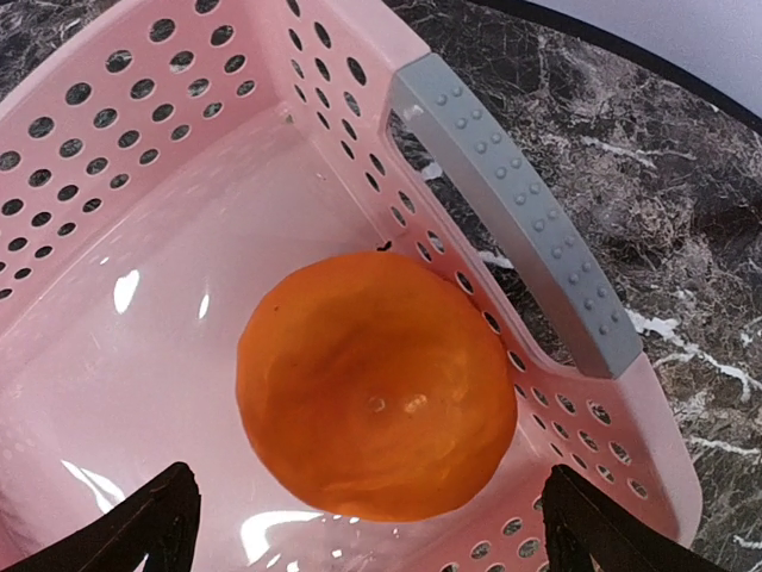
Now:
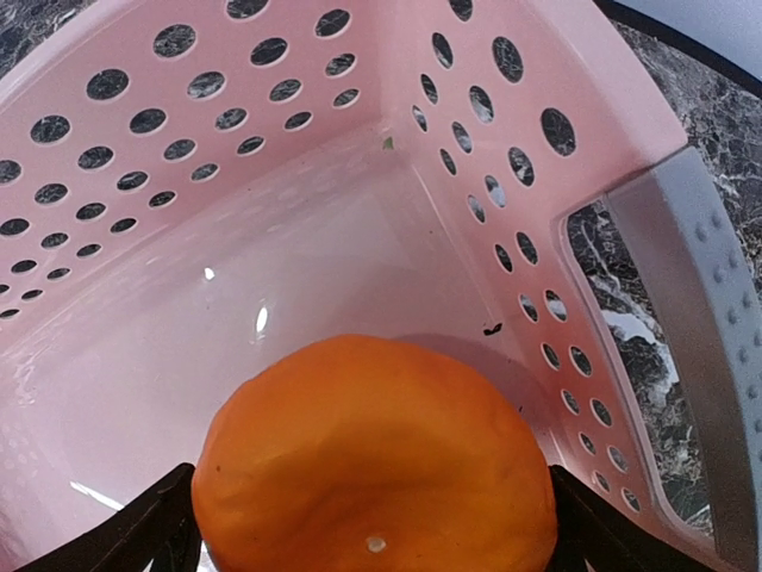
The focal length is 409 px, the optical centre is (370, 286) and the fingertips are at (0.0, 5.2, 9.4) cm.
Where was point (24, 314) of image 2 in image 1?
[16, 294]
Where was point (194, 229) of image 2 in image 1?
[145, 208]
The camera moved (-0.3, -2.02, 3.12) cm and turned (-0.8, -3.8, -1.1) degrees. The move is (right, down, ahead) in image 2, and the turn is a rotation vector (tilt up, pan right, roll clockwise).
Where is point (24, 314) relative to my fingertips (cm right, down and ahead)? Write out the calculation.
In image 1: (16, 294)
Lens distortion: too large to triangulate
Depth: about 11.3 cm
Right of the camera: about -12.8 cm
Down from the camera: about 1.0 cm
Offset = (right, down, depth) - fingertips = (-12.8, 1.0, 11.3) - (0.0, 5.2, 9.4) = (-12.8, -4.2, 1.9) cm
Would closing now pinch that exact spot? no
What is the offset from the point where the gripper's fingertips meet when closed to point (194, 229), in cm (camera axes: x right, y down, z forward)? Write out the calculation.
In image 1: (145, 208)
Lens distortion: too large to triangulate
Depth: about 12.3 cm
Right of the camera: about -5.7 cm
Down from the camera: about -1.9 cm
Offset = (right, down, depth) - fingertips = (-5.7, -1.9, 12.3) - (0.0, 5.2, 9.4) = (-5.7, -7.1, 2.9) cm
Would closing now pinch that exact spot? no
